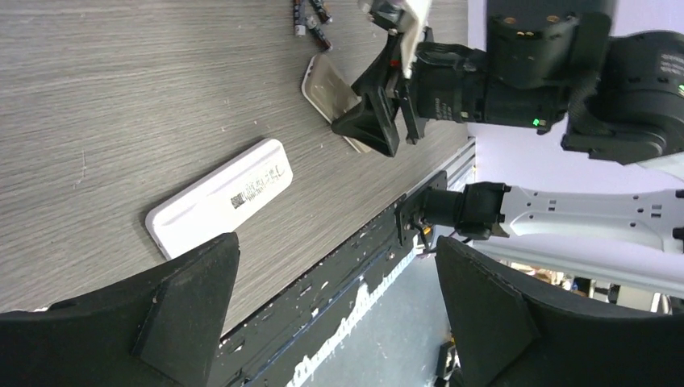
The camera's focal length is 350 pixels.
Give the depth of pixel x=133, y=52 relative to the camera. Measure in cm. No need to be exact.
Estimated at 22 centimetres.
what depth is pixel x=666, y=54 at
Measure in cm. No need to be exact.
I'd estimate 23 centimetres.
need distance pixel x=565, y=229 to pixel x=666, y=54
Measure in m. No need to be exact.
They're about 0.28 metres apart.
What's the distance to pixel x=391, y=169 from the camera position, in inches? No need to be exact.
The depth is 21 inches.
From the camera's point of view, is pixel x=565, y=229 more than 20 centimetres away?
Yes.
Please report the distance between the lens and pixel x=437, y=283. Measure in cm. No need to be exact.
Roughly 75 centimetres from the viewpoint.
